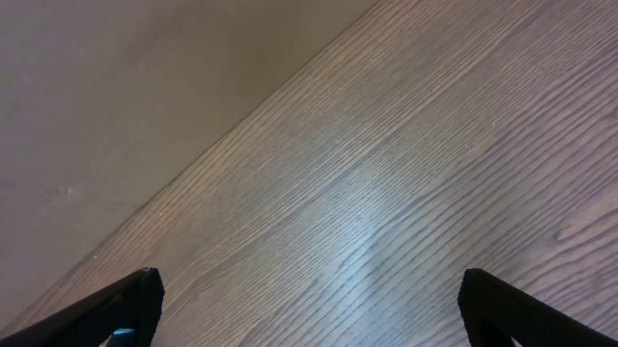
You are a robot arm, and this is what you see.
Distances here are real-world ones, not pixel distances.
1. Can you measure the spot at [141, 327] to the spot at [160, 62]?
around 30.6 centimetres
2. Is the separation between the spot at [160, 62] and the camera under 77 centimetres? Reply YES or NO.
YES
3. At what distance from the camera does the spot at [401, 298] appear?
around 36.5 centimetres
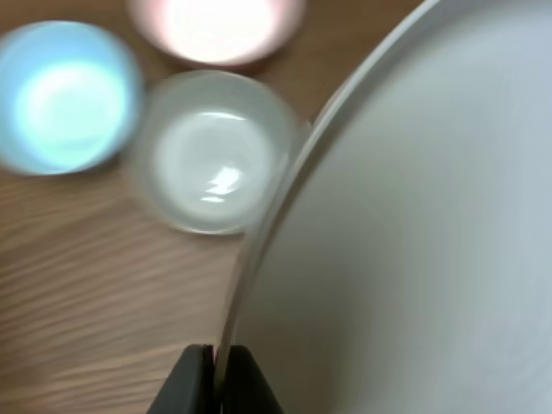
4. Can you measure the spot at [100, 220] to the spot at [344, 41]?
around 25.0 centimetres
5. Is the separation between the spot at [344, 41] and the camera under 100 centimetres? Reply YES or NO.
YES
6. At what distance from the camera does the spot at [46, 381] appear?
around 34.2 centimetres
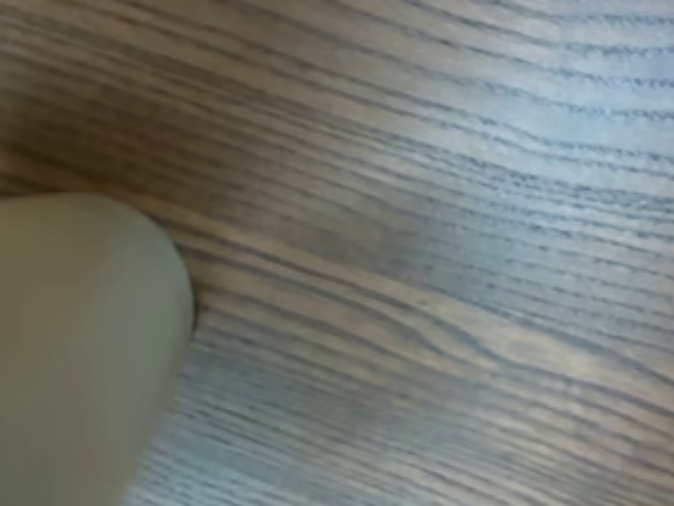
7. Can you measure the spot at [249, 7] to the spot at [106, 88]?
around 4.9 centimetres
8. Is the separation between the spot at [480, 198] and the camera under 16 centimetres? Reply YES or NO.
NO
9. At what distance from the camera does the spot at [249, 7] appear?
around 21.3 centimetres
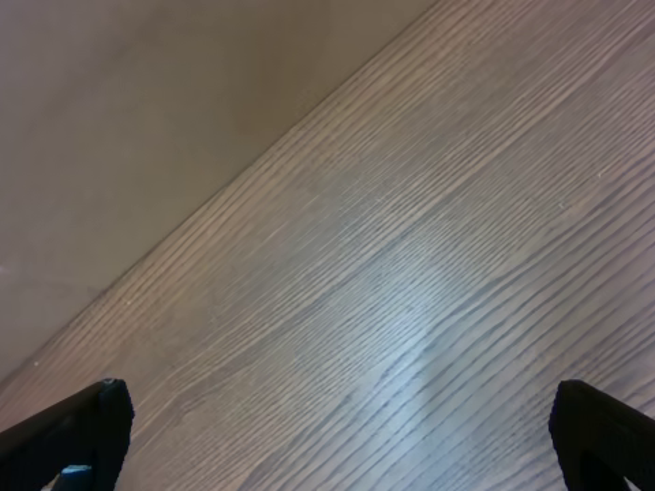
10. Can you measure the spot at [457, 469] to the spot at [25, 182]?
around 40.8 centimetres
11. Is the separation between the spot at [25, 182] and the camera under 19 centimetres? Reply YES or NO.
NO
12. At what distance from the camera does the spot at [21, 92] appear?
around 28.4 centimetres
